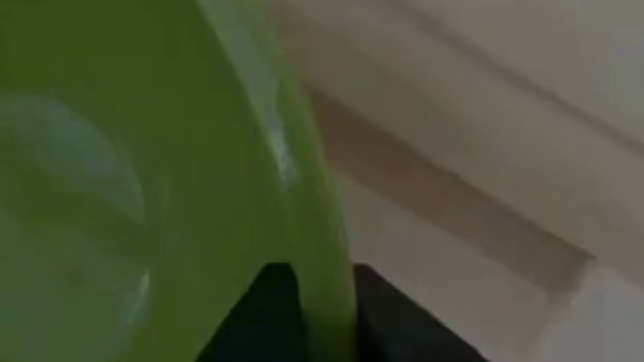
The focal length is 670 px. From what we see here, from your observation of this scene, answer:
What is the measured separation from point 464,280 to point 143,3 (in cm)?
10.0

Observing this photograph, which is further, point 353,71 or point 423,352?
point 353,71

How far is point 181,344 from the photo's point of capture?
0.13m

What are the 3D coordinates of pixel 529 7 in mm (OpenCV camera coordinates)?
(47, -40, 158)

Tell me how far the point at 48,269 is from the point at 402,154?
8.5 cm

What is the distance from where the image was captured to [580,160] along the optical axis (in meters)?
0.16

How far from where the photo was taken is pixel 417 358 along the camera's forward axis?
0.07 m

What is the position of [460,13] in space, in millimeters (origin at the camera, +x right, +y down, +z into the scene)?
(32, -39, 159)

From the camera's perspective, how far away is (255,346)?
0.07m

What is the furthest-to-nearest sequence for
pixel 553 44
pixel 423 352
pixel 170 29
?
pixel 553 44 > pixel 170 29 > pixel 423 352

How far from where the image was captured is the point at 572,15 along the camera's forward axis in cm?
15.7

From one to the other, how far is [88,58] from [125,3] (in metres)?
0.01

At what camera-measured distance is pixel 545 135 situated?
6.31 inches

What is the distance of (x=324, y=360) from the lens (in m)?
0.09

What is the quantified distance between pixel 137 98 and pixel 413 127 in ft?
0.23

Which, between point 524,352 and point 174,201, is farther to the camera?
point 524,352

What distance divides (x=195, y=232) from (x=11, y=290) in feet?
0.14

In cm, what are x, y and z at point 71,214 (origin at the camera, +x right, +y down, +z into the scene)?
(-5.1, 0.7, 13.1)

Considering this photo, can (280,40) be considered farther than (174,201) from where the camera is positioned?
Yes

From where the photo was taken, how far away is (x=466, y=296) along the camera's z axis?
6.53 inches

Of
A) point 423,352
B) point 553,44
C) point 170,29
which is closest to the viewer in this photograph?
point 423,352

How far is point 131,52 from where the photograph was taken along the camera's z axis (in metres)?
0.12

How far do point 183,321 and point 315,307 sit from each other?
43mm
